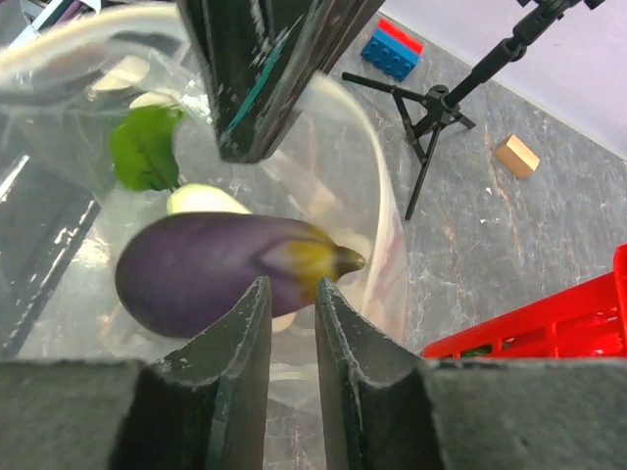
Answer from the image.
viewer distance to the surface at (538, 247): 533 mm
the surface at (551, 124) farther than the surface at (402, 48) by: 121 mm
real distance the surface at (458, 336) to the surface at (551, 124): 431 mm
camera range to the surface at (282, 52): 107 mm
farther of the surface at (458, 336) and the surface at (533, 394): The surface at (458, 336)
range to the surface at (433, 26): 654 mm
